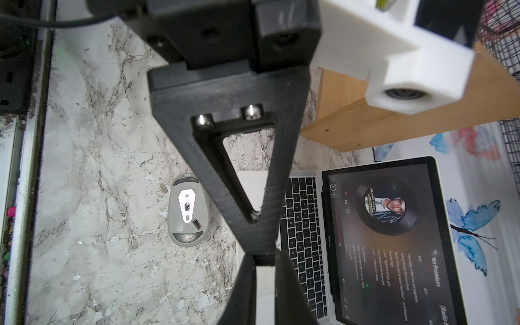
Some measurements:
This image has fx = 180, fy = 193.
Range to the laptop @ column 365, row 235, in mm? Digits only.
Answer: 351
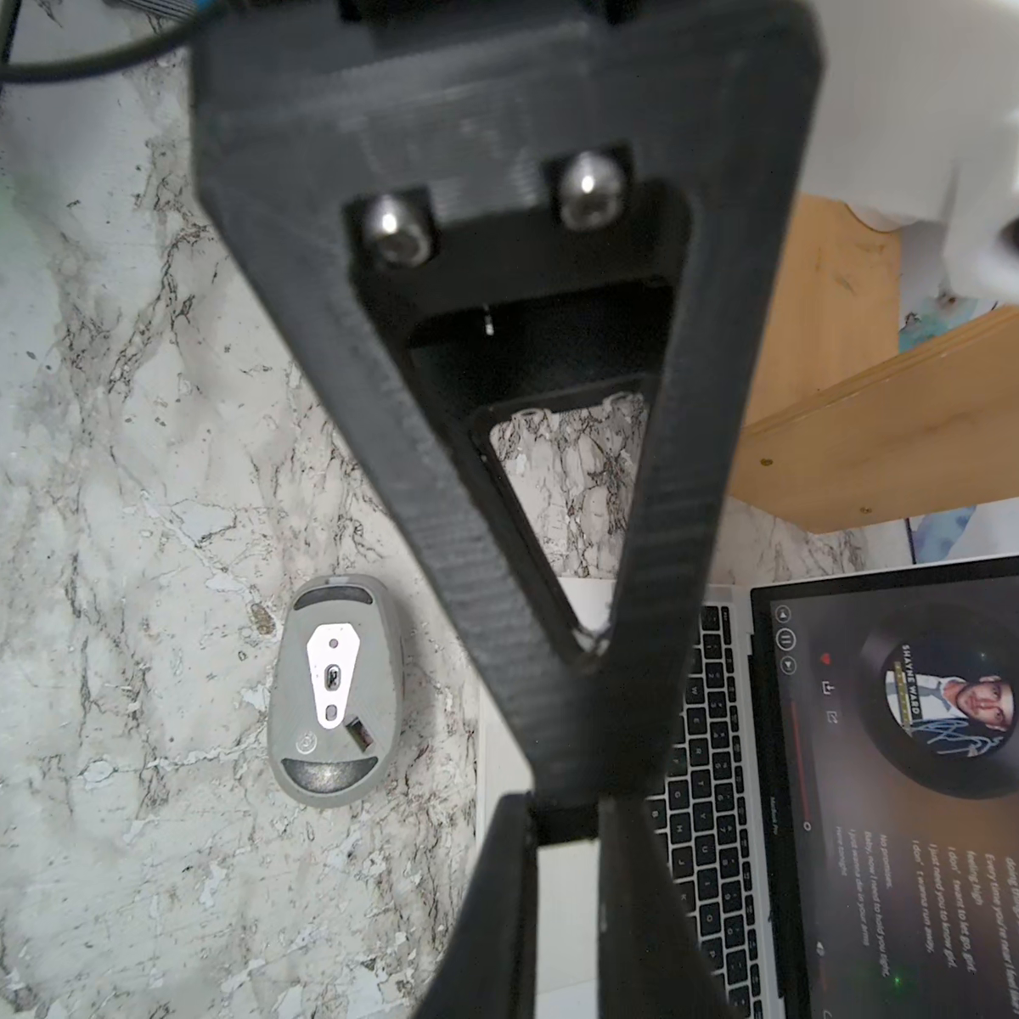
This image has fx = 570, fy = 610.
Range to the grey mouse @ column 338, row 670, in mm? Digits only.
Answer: 290
